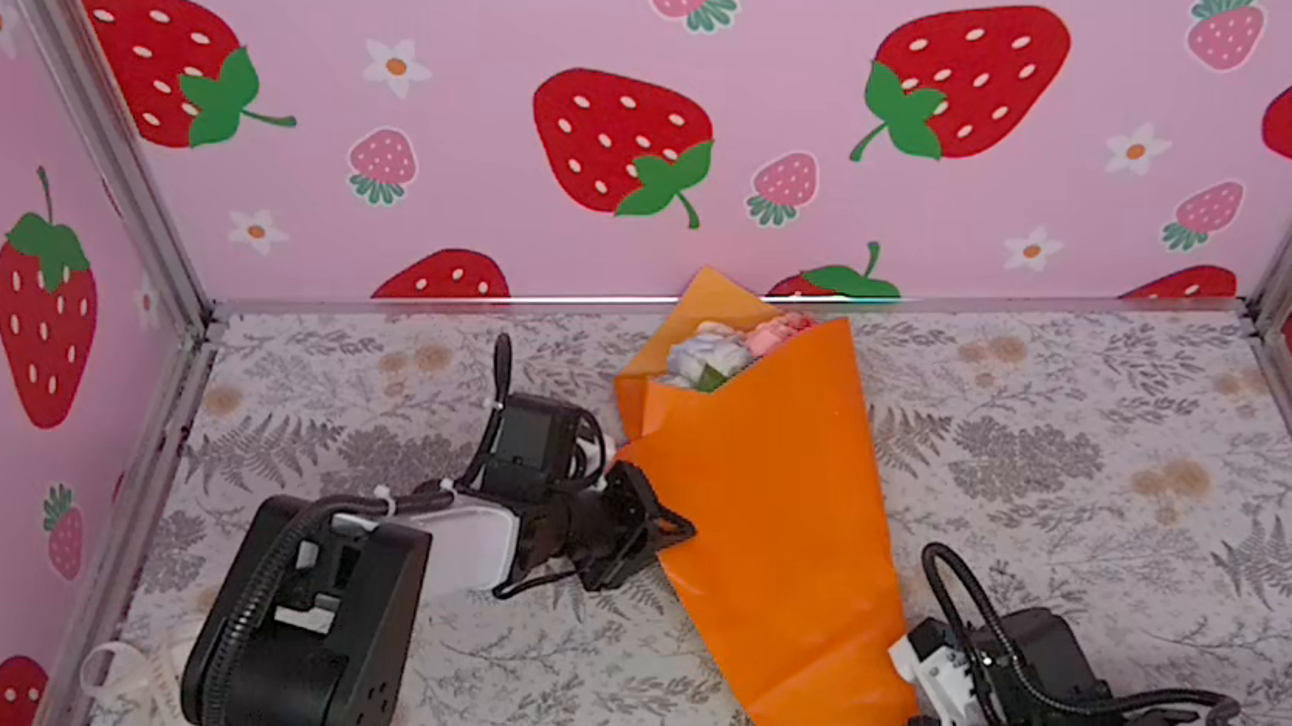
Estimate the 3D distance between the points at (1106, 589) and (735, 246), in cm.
50.7
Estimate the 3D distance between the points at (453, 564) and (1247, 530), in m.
0.767
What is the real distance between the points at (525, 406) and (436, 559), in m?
0.206
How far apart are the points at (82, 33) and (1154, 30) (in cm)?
96.5
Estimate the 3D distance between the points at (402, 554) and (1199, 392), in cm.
90.6
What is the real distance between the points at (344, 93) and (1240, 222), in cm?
93.3
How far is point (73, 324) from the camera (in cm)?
105.0
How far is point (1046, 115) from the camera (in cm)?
110.2
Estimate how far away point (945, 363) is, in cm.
119.4
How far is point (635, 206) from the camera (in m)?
1.185
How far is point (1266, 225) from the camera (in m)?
1.210
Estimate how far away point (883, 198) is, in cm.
117.6
